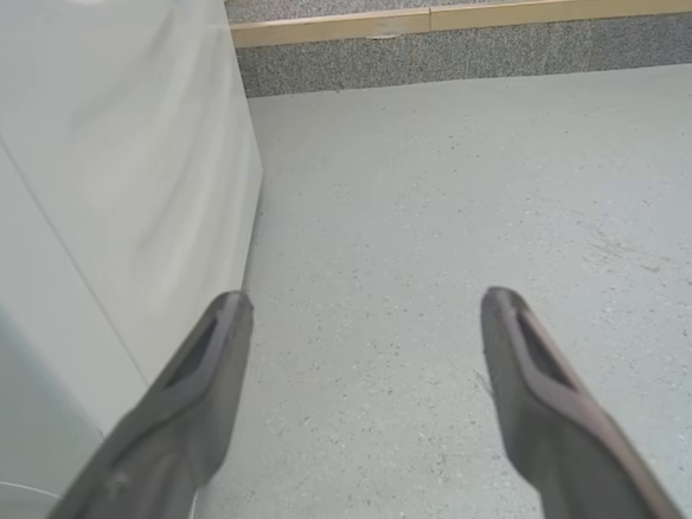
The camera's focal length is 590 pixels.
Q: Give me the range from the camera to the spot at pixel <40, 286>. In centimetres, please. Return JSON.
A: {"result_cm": 27.7}
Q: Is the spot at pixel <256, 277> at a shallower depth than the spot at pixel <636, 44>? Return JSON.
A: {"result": true}
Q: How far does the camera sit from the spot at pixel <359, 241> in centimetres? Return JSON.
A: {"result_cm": 69.5}
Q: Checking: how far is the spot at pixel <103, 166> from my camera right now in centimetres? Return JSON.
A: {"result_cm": 33.8}
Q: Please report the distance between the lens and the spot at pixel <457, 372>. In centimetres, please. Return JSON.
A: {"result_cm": 56.2}
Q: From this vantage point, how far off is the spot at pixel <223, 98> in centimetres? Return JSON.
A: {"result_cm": 59.7}
